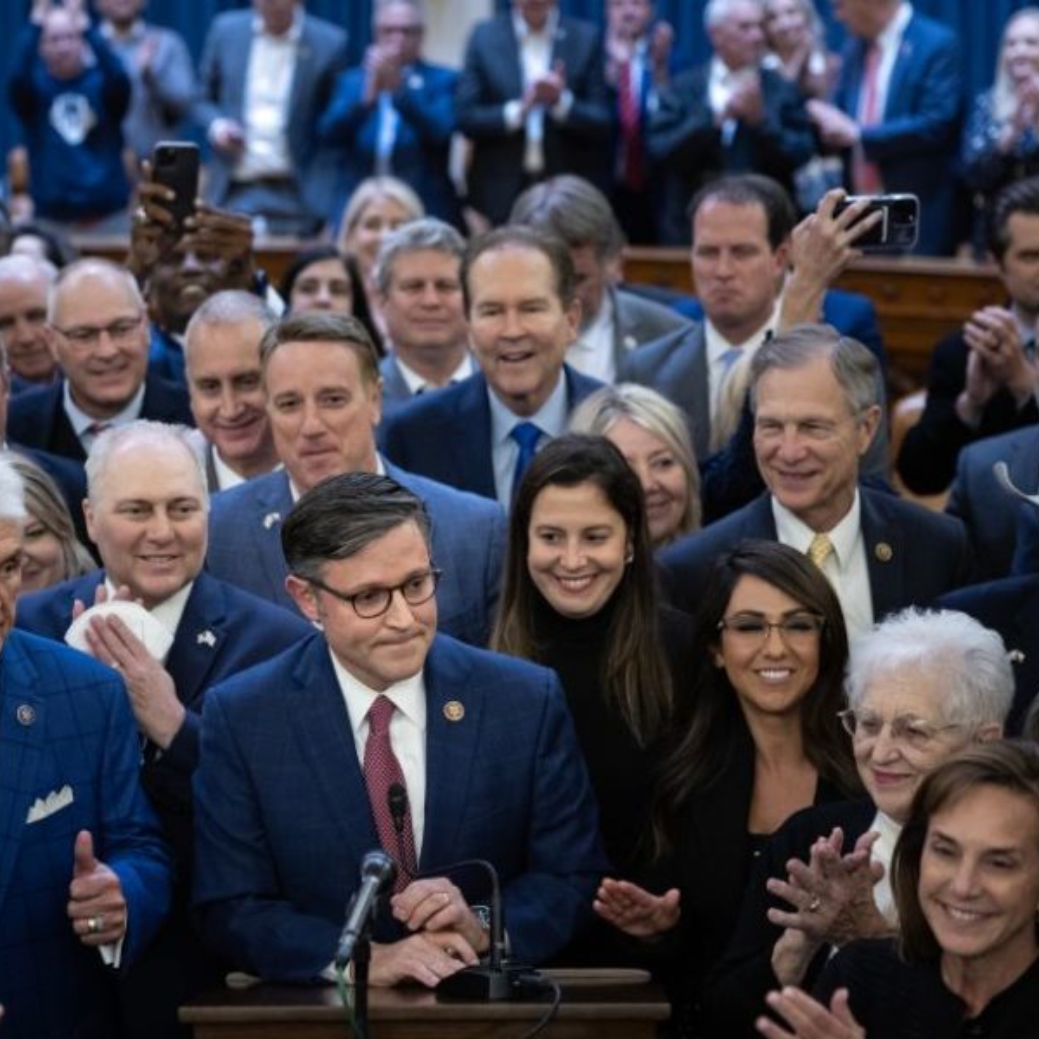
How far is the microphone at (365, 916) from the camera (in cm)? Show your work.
Edge pixels: (380, 849), (343, 971)
Real size across the view ~ 17.7 cm
Size in the image = sqrt((380 - 343)**2 + (971 - 849)**2) = 127 px
Focal length ~ 2720 px
Distance = focal length * real size / size in the image = 2720 * 17.7 / 127 = 379.1 cm
